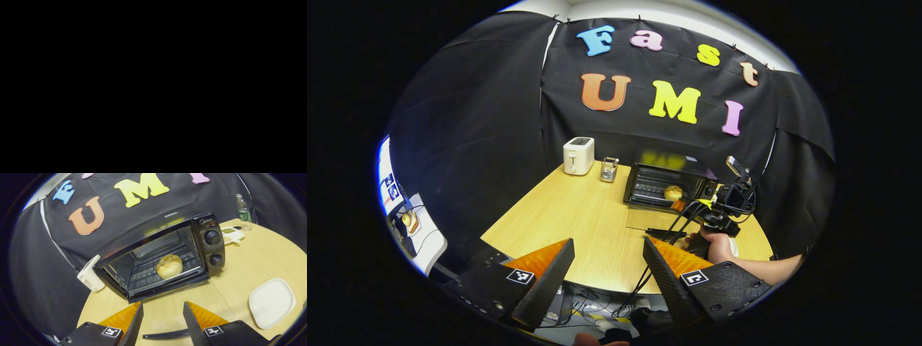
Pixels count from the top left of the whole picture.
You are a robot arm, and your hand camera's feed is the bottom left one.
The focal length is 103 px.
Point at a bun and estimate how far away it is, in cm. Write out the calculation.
Location: (169, 266)
Endpoints: (156, 271), (181, 261)
Apparent span = sqrt((181 - 156)**2 + (271 - 261)**2) = 27 px
Real span ~ 9.3 cm
Distance from the camera = focal length * real span / apparent span = 103 * 9.3 / 27 = 35.5 cm
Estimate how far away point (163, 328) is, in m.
0.220
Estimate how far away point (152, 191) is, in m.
0.592
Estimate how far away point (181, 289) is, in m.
0.311
